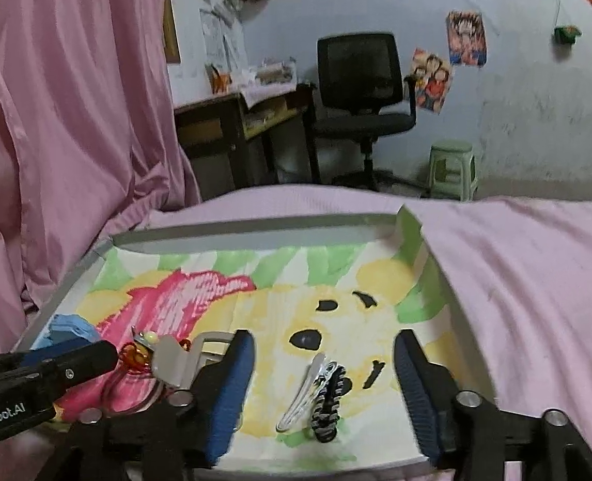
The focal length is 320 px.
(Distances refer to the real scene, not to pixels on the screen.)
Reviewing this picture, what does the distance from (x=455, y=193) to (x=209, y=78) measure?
1.486 metres

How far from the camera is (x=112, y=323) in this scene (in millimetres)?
252

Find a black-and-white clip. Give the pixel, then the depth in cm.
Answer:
(329, 399), 16.9 cm

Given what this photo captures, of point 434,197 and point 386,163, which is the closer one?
point 434,197

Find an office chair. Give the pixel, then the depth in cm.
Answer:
(365,83), 158.3 cm

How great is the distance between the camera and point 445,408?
69mm

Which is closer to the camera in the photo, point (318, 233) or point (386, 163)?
point (318, 233)

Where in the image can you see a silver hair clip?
(303, 399)

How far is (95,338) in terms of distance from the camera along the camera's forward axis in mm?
203

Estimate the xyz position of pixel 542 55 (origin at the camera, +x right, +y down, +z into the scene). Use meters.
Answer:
(1.546, -1.239, 1.318)

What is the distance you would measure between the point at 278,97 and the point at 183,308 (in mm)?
1235

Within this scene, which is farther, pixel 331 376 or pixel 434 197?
pixel 434 197

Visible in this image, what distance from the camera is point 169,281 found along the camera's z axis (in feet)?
0.996

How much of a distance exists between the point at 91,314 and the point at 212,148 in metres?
0.778

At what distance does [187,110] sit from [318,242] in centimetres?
76.9

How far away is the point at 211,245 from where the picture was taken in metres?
0.342

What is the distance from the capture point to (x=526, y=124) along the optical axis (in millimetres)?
1581

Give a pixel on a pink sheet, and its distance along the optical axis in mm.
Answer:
[551, 321], 187 mm

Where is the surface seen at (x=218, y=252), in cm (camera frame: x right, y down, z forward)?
(-8.4, 1.3, 33.9)

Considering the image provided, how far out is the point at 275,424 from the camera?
0.524 feet

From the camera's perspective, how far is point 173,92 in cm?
116.9

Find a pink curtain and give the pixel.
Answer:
(34, 114)
